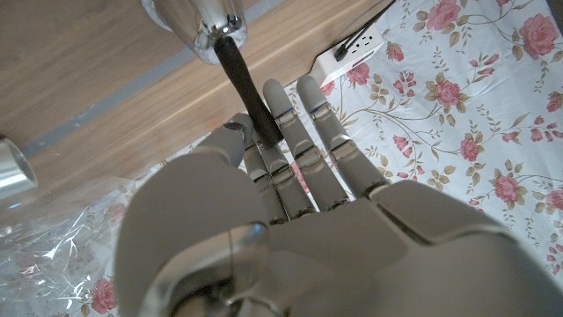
Prompt: Where along the depth axis is the spot at (105, 241), counting from the camera?
(A) 9 inches (B) 20 inches (C) 2 inches (D) 4 inches
Response: (B)

Prompt: what depth is the spot at (383, 53) at
(A) 38 inches (B) 18 inches (C) 4 inches (D) 8 inches
Response: (B)

Prompt: For the spot at (203, 20) and the spot at (113, 185), whose distance to the camera is larger?
(A) the spot at (203, 20) (B) the spot at (113, 185)
Response: (B)

Prompt: whether the spot at (123, 47) is farther from the viewer than the spot at (44, 54)
(A) No (B) Yes
Response: (B)

Prompt: how far is the spot at (123, 47) from the spot at (44, 54) in real life
(A) 15 inches (B) 4 inches (C) 7 inches (D) 2 inches
Response: (D)

